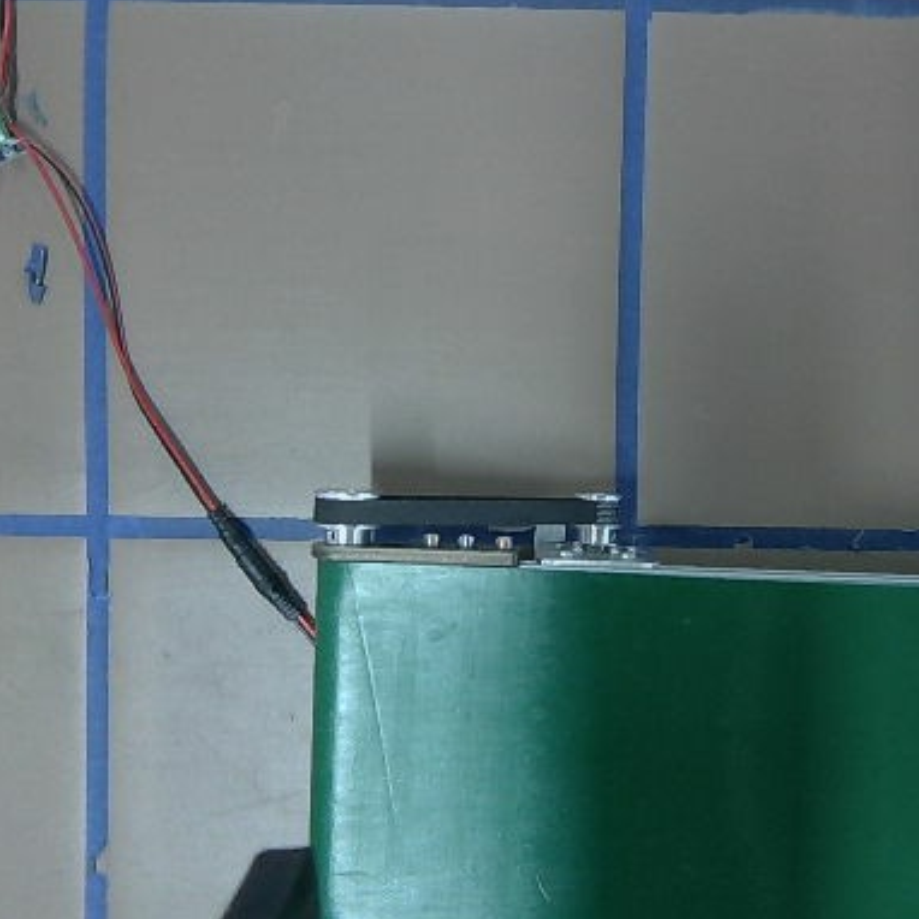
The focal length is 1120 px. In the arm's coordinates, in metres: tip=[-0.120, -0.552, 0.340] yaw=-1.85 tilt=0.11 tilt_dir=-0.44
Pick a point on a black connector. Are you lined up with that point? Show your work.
Black connector: at (270, 580)
Spot straight below the gripper: (588, 613)
Offset right in the image ≈ -0.141 m
Offset up in the image ≈ 0.008 m
Image right, in the arm's axes = (cos(yaw), sin(yaw)) = (cos(-1.85), sin(-1.85)) = (-0.276, -0.961)
Image up, in the arm's axes = (-sin(yaw), cos(yaw)) = (0.961, -0.276)
Move = offset right × image right + offset up × image up = -0.141 × (-0.276, -0.961) + 0.008 × (0.961, -0.276) = (0.047, 0.133) m
Goal = tip + move = (-0.120, -0.552) + (0.047, 0.133) = (-0.073, -0.419) m
Distance to move = √(0.047² + 0.133²) = 0.141 m
Lined up (within 0.02 m)? 0.141 ≥ 0.02, so no
